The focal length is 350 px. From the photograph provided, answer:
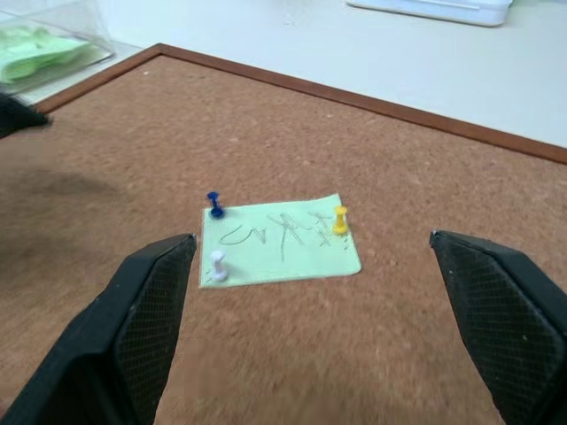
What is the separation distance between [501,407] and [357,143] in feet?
0.615

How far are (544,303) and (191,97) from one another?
26.7 centimetres

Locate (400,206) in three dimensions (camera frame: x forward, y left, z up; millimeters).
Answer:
(194, -67, 3)

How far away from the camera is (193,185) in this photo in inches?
8.09

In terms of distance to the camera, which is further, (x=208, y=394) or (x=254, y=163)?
(x=254, y=163)

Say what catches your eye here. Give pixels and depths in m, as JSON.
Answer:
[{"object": "blue pushpin", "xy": [213, 204], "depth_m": 0.184}]

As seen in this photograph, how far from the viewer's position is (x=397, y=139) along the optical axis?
9.38 inches

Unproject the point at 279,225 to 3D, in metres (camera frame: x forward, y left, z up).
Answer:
(0.184, 0.000, -0.007)

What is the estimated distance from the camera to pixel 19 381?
130 millimetres

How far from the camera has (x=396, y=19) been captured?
427mm

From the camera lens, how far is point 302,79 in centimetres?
29.4

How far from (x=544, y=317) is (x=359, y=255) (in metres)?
0.111

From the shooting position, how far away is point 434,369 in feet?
0.438

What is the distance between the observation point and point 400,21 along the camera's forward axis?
0.422 meters

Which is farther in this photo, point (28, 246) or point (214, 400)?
point (28, 246)

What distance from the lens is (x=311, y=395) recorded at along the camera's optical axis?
127mm

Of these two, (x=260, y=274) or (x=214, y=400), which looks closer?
(x=214, y=400)

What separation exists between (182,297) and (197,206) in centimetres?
11.1
